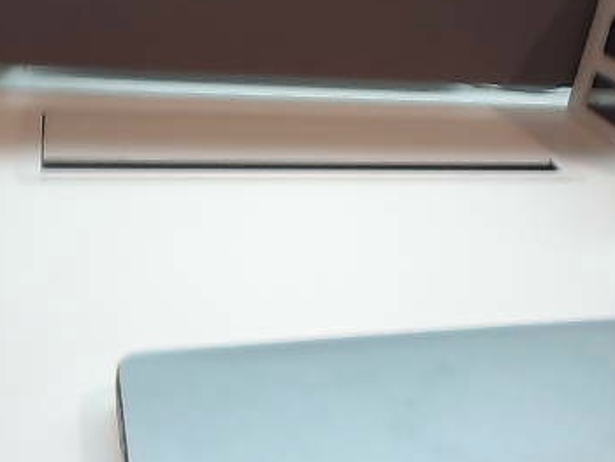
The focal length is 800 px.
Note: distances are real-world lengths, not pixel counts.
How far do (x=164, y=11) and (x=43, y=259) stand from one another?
0.818 feet

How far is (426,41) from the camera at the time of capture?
25.61 inches

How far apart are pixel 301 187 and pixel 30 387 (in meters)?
0.24

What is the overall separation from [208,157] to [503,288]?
8.69 inches

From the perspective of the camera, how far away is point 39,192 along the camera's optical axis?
0.47m

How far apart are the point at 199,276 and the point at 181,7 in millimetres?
257

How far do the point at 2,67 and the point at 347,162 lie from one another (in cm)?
29.1

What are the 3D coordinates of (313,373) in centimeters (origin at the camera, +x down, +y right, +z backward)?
(5.9, 0.3, -33.3)

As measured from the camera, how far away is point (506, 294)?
44.3 cm

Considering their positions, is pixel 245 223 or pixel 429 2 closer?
pixel 245 223

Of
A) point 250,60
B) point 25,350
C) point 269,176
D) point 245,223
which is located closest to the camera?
point 25,350

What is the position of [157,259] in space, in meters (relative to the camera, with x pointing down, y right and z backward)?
(0.015, -0.080, -0.427)

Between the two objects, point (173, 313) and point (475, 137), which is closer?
point (173, 313)

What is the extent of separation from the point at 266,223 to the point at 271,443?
0.20 metres

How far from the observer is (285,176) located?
53.6 cm

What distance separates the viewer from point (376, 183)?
0.55 metres

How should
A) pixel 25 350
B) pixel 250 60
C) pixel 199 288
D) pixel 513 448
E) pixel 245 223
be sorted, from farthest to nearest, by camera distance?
pixel 250 60 → pixel 245 223 → pixel 199 288 → pixel 25 350 → pixel 513 448

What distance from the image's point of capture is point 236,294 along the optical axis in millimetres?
408

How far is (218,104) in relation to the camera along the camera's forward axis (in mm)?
638

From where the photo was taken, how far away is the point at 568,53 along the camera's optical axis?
0.69 meters

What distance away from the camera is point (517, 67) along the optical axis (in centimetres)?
68.3

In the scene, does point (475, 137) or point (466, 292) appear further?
point (475, 137)

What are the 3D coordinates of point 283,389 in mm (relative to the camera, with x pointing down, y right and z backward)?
(63, -9, -323)
